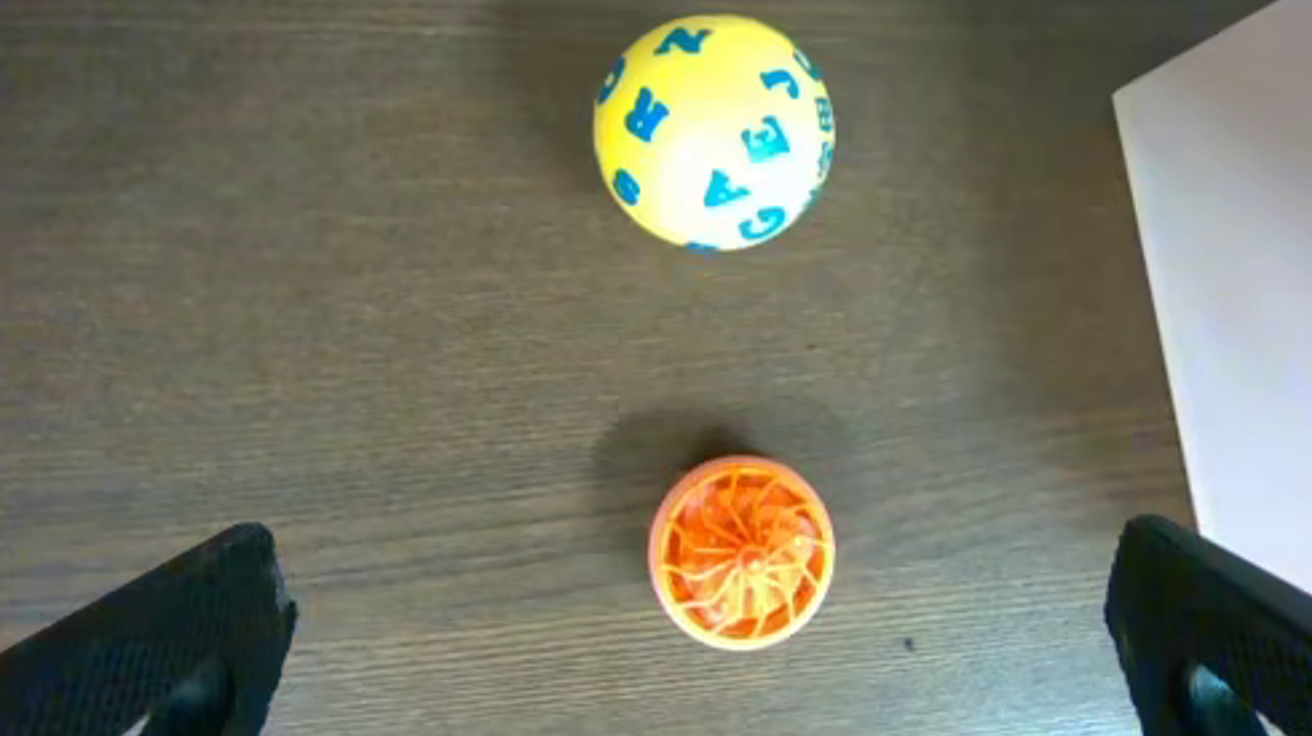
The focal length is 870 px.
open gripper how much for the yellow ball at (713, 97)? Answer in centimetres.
6.3 centimetres
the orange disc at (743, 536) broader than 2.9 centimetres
yes
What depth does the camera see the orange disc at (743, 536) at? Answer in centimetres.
23.7 centimetres
